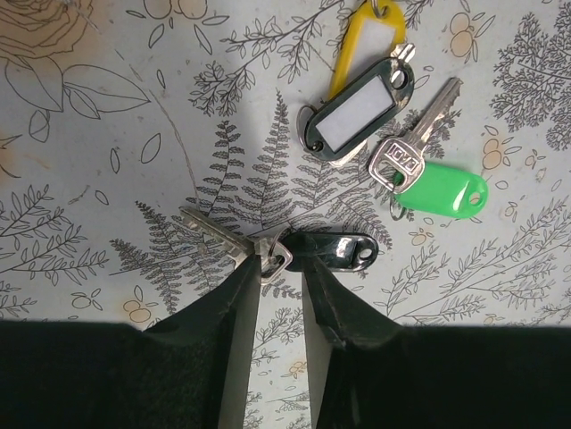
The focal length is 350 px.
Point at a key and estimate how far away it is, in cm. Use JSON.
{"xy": [401, 152], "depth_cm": 15.0}
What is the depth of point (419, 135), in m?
0.149
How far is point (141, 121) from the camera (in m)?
0.120
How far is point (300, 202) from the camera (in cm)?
15.0
